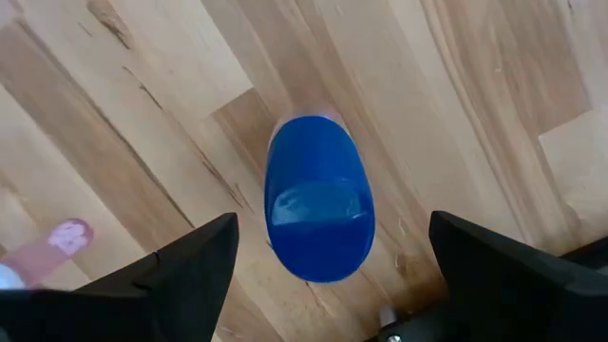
### Is the pink-capped bottle located at (66, 238) at a distance of less than 320 millimeters from the tips of the gripper fingers? Write 1 for yes and 0 for no.
1

